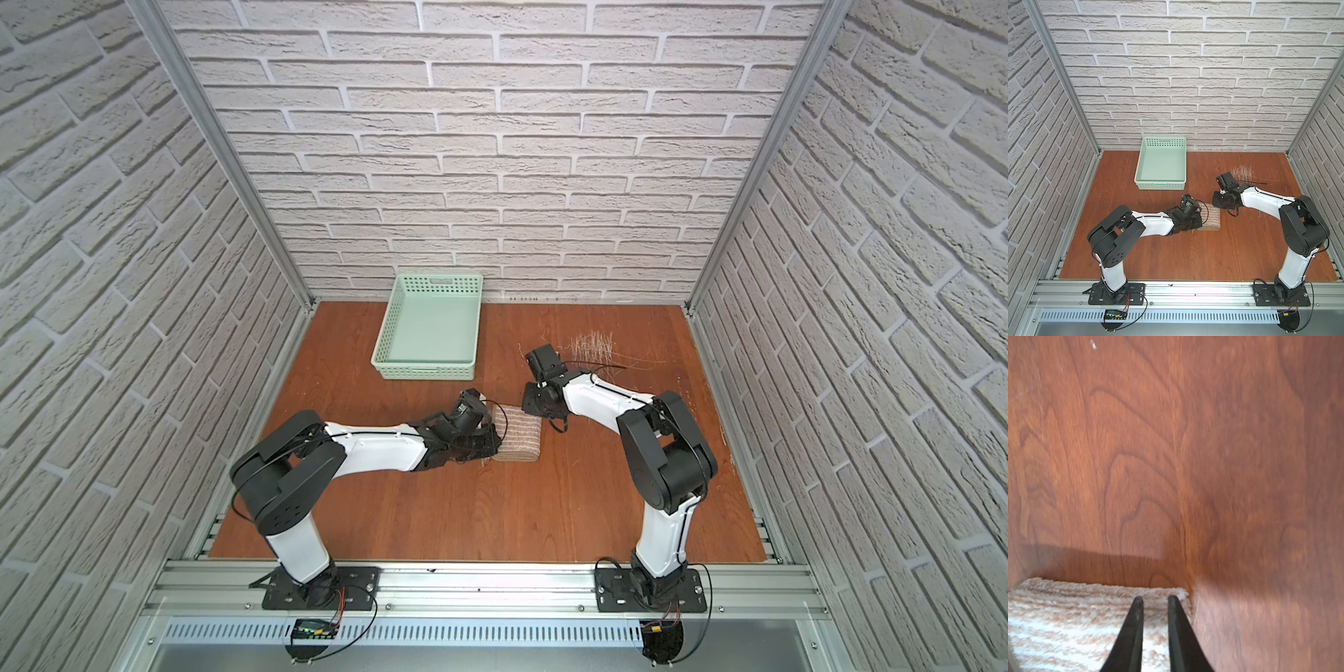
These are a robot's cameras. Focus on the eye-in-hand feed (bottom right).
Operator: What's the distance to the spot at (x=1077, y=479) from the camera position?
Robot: 12.4 cm
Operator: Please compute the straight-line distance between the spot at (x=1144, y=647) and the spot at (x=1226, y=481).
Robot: 10.0 cm
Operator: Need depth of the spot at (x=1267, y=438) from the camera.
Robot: 10.3 cm
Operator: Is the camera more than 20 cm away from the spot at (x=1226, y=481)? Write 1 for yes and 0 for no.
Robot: 0
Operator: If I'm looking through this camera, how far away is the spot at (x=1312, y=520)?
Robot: 10.4 cm
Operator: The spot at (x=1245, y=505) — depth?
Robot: 10.8 cm
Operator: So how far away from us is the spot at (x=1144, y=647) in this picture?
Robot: 10.8 cm
